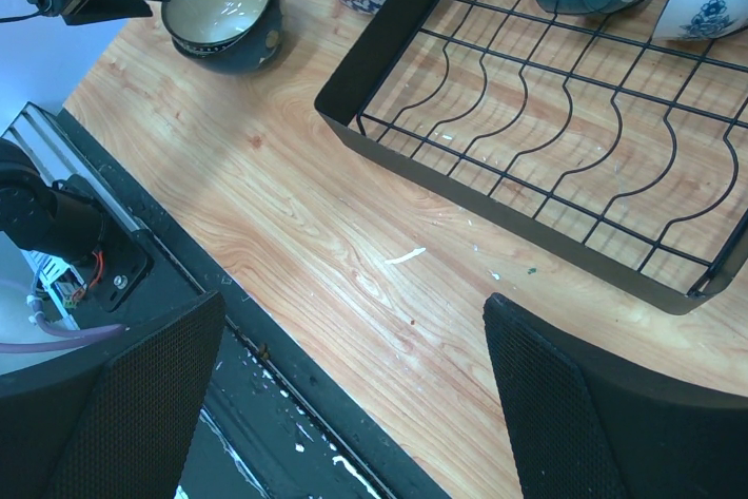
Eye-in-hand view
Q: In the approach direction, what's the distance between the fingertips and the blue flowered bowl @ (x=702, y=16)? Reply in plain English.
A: I'd say 18.9 centimetres.
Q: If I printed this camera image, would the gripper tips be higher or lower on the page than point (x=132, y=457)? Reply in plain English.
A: The gripper tips are higher in the camera image.
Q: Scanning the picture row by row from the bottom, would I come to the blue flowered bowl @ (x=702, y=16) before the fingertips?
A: No.
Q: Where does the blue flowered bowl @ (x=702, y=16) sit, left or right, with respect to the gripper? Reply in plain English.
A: Easy: right.
